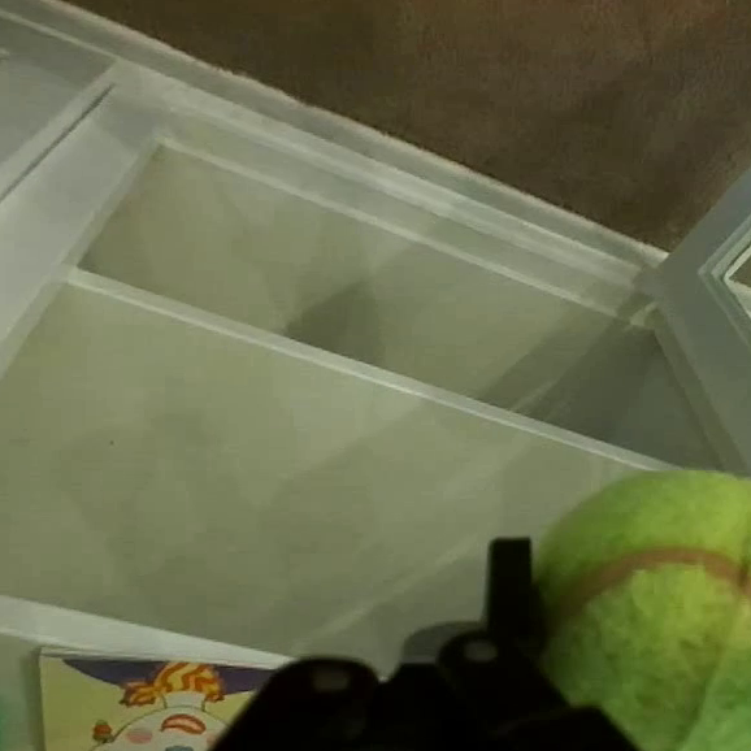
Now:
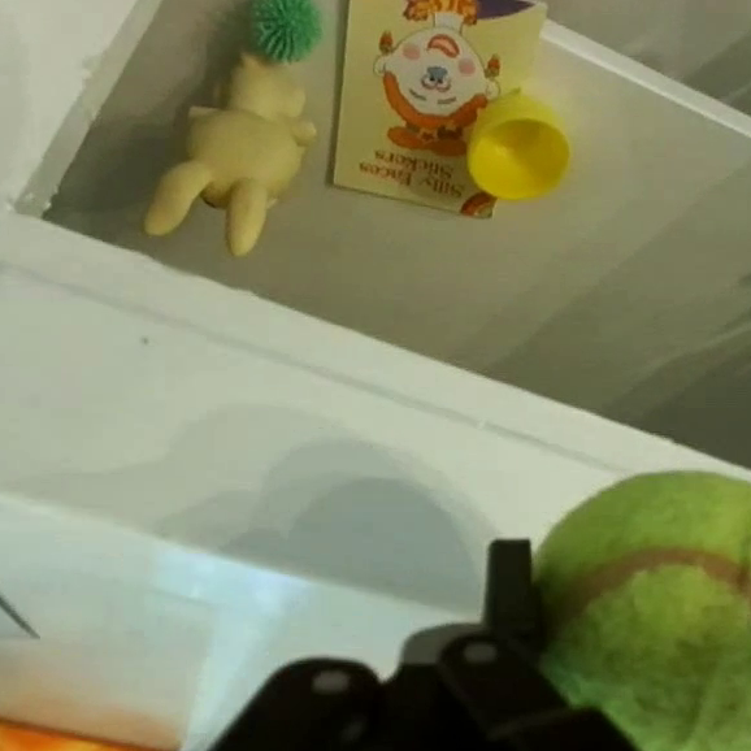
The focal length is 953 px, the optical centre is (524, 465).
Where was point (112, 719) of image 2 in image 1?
out of view
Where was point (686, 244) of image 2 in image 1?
out of view
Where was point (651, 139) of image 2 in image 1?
out of view
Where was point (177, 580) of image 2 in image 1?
out of view
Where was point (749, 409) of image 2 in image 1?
out of view
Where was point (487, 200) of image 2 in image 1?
out of view
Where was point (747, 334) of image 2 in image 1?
out of view
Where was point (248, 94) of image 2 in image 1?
out of view
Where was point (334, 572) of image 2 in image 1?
out of view
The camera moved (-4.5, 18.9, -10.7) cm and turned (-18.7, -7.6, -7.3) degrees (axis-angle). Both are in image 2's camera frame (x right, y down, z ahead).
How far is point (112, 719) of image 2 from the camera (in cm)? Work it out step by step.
Same point in image 1: out of view, so can't triangulate
Depth by eye ≈ 31.0 cm
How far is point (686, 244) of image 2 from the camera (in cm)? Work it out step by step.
Same point in image 1: out of view, so can't triangulate
Depth by eye ≈ 62.7 cm
